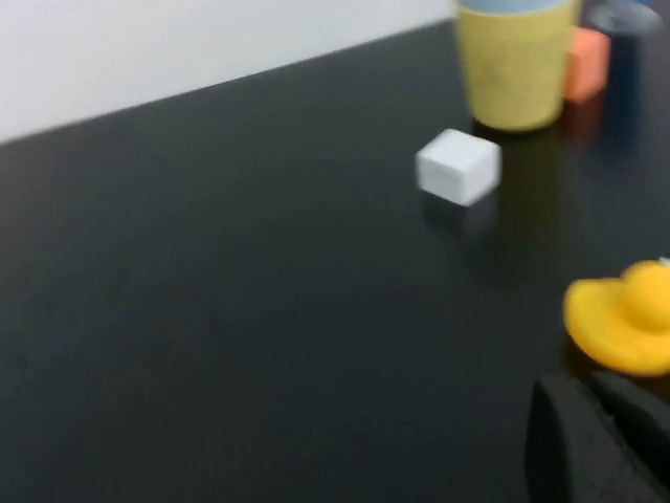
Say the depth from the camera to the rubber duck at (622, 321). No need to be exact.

0.27 m

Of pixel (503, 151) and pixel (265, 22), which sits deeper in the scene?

Pixel (265, 22)

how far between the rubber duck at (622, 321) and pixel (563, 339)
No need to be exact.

0.03 m

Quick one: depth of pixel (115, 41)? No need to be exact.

0.54 m

